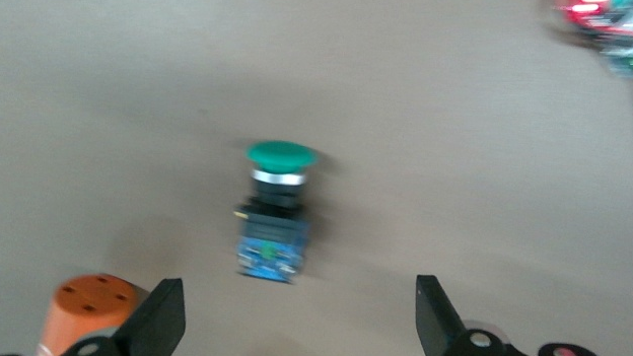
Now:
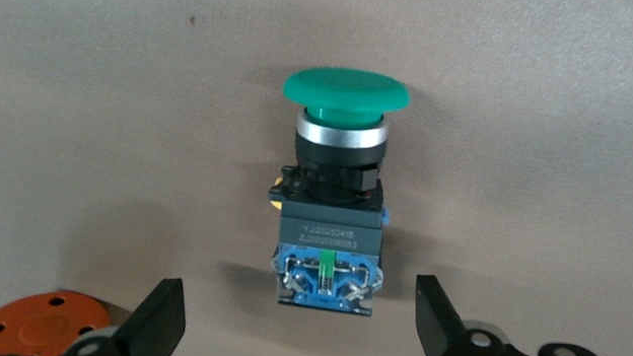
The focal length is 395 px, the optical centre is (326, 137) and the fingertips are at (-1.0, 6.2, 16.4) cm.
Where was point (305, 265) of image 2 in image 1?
[254, 250]
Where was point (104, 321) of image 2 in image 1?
[131, 294]
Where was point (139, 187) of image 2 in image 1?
[156, 207]
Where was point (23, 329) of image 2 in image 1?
[84, 291]
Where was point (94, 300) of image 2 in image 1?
[124, 282]
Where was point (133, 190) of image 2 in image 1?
[154, 208]
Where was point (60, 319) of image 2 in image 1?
[105, 289]
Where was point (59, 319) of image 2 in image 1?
[104, 289]
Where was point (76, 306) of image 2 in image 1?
[114, 284]
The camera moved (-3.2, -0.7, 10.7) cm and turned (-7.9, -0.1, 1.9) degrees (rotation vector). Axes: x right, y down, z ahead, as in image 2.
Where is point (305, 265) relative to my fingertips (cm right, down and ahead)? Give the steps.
Same point in image 1: (254, 250)
Lens distortion: small
Corrected for the turn = (254, 250) rotated by (7.9, 0.1, -1.9) degrees = (260, 195)
Parallax in y = 195 − 265 = -70 px
Pixels from centre = 195 − 137 = 58 px
Depth = (focal length × move down − pixels from centre × move ahead) / parallax = (395 × (-0.7) − 58 × 10.7) / (-70) = (-276.5 − 620.6) / (-70) = -897.1 / (-70) = 12.8 cm
Right of the camera = (x − centre x) × depth / focal length = (305 − 326) × 12.8 / 395 = -0.7 cm
Down from the camera = (y − centre y) × depth / focal length = (265 − 137) × 12.8 / 395 = 4.1 cm
From the fingertips = (right, down, depth) − fingertips = (-0.7, 4.1, 12.8) − (-1.0, 6.2, 16.4) = (0.3, -2.1, -3.6) cm
Would the fingertips close on that exact spot? no
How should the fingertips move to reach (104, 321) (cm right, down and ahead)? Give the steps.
Same point in image 1: (131, 294)
Lens distortion: small
Corrected for the turn = (131, 294) rotated by (7.9, 0.1, -1.9) degrees = (145, 240)
Parallax in y = 240 − 321 = -81 px
Pixels from centre = 240 − 137 = 103 px
Depth = (focal length × move down − pixels from centre × move ahead) / parallax = (395 × (-0.7) − 103 × 10.7) / (-81) = (-276.5 − 1102.1) / (-81) = -1378.6 / (-81) = 17.0 cm
Right of the camera ≈ -9.7 cm
Down from the camera ≈ 8.0 cm
From the fingertips = (right, down, depth) − fingertips = (-9.7, 8.0, 17.0) − (-1.0, 6.2, 16.4) = (-8.7, 1.8, 0.6) cm
Would the fingertips close on that exact spot? no
